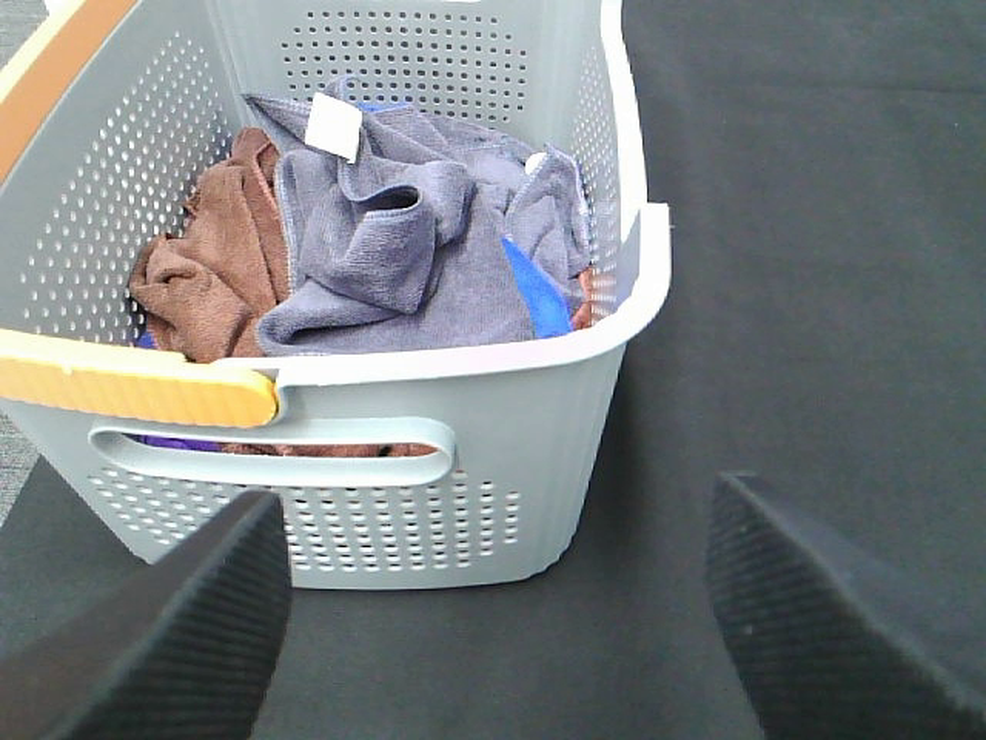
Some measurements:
1. Going by the photo, to move the grey perforated basket seen at 384,524 to where the brown cloth seen at 208,253 is, would you go right or left?
Options: right | left
left
2. Destination is the pale orange strip. Moving the brown cloth seen at 208,253 there: closer to the camera or farther from the camera?
Options: farther | closer
closer
3. Which sideways direction, as seen in the image, moves the gripper toward the pale orange strip?
Options: right | left
left
4. Regarding the picture, is the grey perforated basket seen at 384,524 down or up from the pale orange strip?
Options: down | up
down
5. In image coordinates, must the brown cloth seen at 208,253 move up or down to reach the grey perforated basket seen at 384,524?
Options: up | down
down
